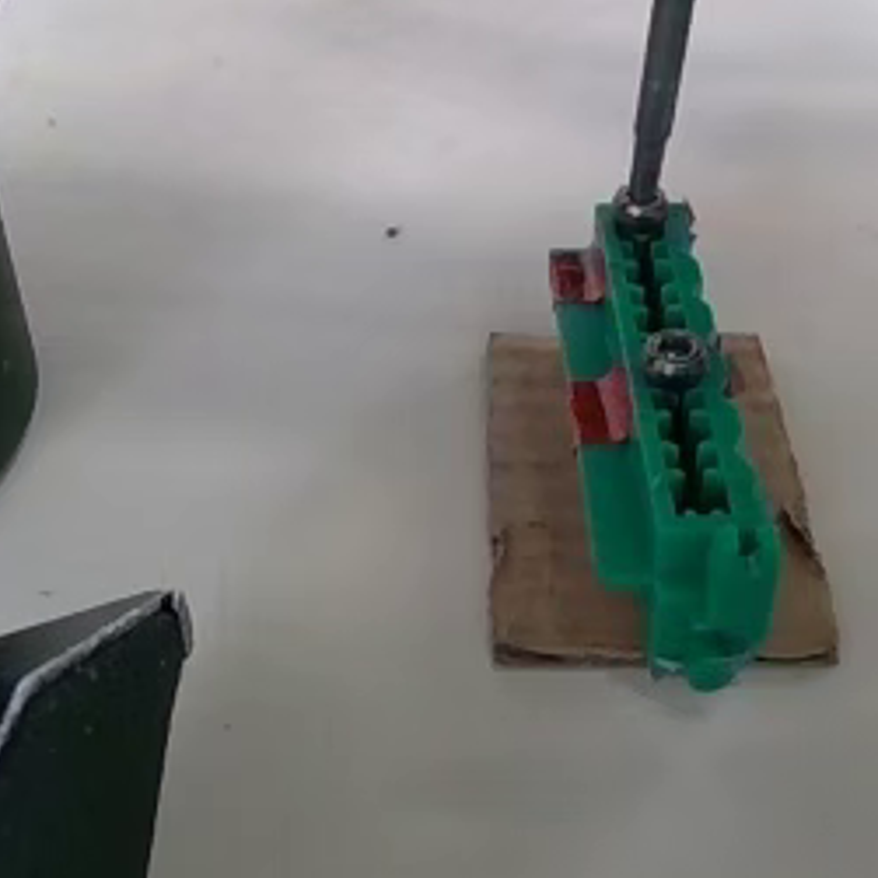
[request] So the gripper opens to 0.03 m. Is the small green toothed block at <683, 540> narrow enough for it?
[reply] Yep.
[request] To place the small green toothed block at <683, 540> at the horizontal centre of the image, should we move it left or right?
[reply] left
